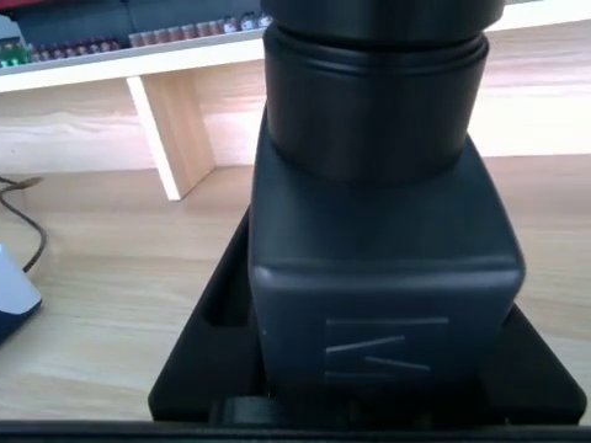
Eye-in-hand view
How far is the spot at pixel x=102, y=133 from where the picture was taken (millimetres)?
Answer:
Around 538 millimetres.
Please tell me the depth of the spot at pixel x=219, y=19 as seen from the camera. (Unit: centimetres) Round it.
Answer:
Around 193 centimetres.
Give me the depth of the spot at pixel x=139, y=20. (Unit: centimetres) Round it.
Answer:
Around 202 centimetres.
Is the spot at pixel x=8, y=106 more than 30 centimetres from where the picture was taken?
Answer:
Yes.
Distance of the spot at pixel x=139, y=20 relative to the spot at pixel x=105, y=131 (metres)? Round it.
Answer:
Around 1.81 metres.
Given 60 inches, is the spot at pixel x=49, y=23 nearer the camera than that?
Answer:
No.
